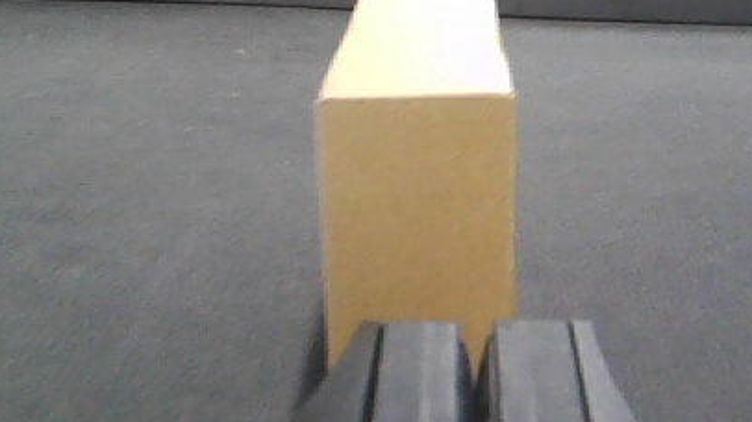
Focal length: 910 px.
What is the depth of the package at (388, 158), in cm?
25.7
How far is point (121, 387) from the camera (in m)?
0.362
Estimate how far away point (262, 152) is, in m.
0.594
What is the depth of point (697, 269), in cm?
47.5
